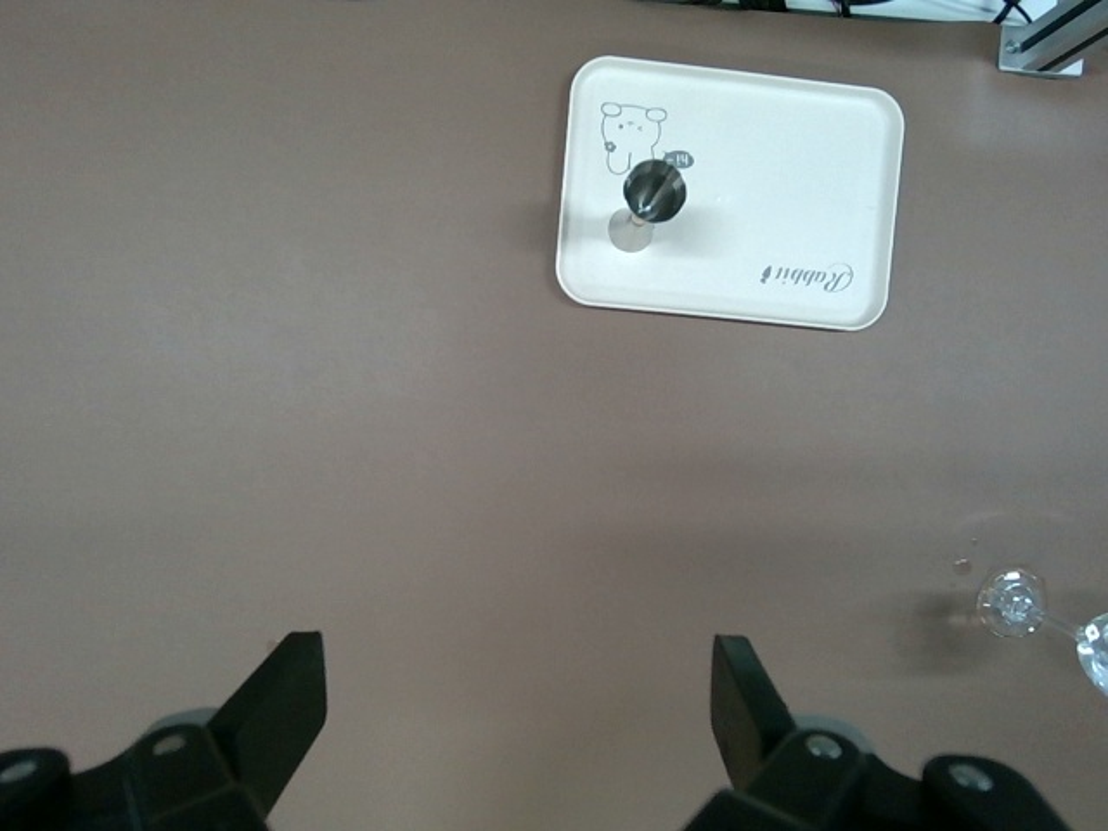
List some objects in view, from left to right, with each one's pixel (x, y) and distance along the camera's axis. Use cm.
white rectangular tray: [788, 215], 61.6 cm
clear wine glass: [1011, 603], 64.8 cm

